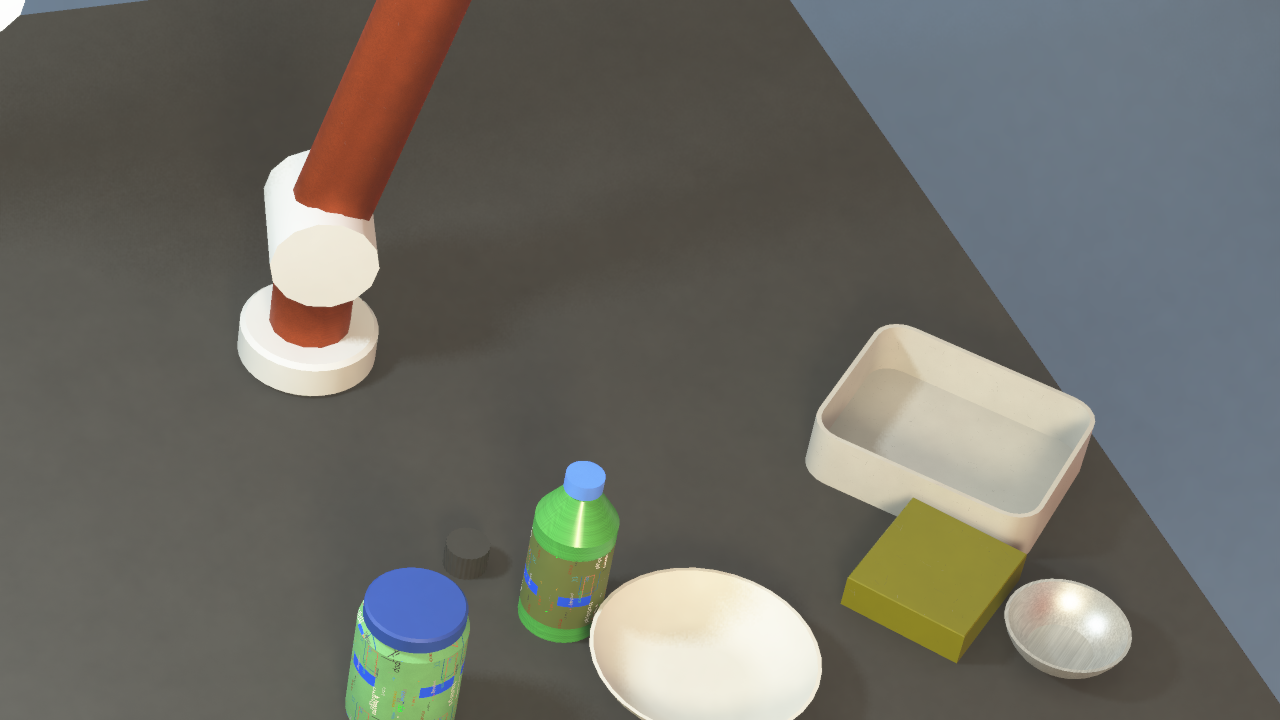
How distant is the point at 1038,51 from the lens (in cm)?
450.3

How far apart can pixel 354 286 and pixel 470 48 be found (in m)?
0.509

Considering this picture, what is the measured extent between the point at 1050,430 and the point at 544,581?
1.708ft

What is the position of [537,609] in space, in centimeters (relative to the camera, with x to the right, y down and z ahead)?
(-7.8, 19.0, 271.7)

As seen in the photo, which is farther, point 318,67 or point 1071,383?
point 1071,383

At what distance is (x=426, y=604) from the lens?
2577mm

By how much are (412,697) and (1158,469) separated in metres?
1.551

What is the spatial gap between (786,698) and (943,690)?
0.440ft

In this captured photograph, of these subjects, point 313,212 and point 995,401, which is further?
point 995,401

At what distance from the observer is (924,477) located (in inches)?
112.62

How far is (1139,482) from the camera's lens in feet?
12.861

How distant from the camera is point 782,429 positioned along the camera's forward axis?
2953 mm

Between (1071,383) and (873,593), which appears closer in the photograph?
(873,593)

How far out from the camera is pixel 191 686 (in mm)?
2641

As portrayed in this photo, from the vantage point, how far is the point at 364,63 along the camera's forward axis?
2.721m

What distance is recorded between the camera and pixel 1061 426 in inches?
117.37

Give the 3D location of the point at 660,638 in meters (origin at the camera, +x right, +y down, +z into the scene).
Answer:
(0.016, 0.214, 2.745)
